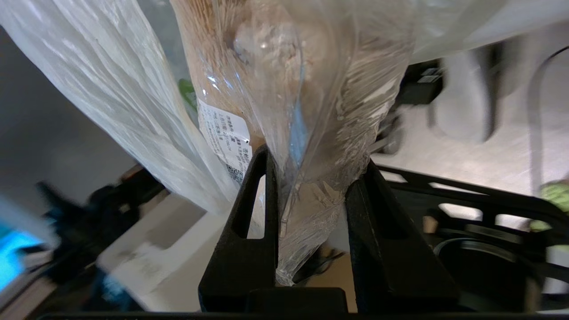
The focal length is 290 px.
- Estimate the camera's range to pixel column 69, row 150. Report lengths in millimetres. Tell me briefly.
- The estimated depth of pixel column 69, row 150 from the camera is 720 millimetres.
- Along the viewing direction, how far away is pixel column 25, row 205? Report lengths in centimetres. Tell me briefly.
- The estimated depth of pixel column 25, row 205 from the camera is 67.6 centimetres.
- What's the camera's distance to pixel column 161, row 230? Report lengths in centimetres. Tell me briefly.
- From where the picture was taken, pixel column 161, row 230 is about 37.3 centimetres away.
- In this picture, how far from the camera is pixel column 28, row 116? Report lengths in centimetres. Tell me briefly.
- The camera is separated from pixel column 28, row 116 by 66.1 centimetres.
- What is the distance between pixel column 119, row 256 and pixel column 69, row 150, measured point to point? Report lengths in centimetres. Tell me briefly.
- distance from pixel column 119, row 256 to pixel column 69, row 150 is roughly 51.7 centimetres
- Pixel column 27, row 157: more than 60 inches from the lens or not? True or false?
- False
